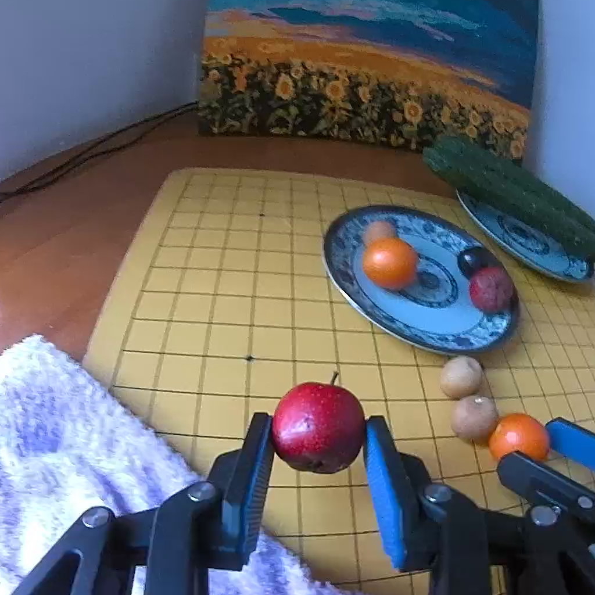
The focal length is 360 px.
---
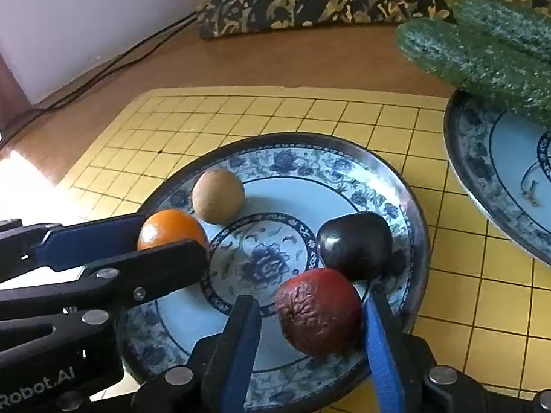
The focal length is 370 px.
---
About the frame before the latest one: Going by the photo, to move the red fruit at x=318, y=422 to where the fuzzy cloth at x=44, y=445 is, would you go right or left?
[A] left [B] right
[A]
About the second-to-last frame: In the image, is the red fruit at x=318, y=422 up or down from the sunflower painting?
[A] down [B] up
[A]
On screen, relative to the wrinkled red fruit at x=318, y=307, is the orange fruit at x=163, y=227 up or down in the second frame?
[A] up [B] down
[A]
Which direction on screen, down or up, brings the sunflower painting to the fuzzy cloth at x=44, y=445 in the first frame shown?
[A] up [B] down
[B]
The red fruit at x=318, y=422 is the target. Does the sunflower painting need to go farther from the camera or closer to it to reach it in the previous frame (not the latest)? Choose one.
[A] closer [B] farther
[A]
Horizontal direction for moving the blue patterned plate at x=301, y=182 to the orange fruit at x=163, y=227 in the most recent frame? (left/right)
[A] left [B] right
[A]
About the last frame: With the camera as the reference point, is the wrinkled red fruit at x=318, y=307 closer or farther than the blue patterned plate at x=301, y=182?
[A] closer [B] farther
[A]
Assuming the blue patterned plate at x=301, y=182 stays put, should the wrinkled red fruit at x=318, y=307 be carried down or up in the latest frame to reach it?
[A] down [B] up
[B]
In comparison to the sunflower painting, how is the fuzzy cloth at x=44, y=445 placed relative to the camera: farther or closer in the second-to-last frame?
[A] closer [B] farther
[A]
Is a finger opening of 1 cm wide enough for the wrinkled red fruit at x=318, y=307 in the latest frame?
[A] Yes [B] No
[B]
